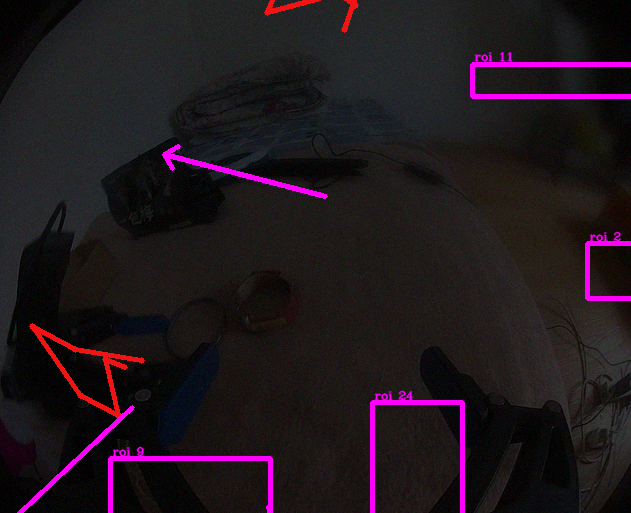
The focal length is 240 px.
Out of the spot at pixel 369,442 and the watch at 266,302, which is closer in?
the spot at pixel 369,442

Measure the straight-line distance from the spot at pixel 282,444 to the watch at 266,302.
around 12.2cm

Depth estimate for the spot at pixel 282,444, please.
around 13.0cm

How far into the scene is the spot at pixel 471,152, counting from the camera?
around 118.6cm

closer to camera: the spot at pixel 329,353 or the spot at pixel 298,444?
the spot at pixel 298,444

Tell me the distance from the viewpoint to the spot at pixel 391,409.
around 13.5cm

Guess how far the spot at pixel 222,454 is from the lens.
around 12.6cm

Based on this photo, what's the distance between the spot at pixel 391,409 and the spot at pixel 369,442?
around 2.6cm

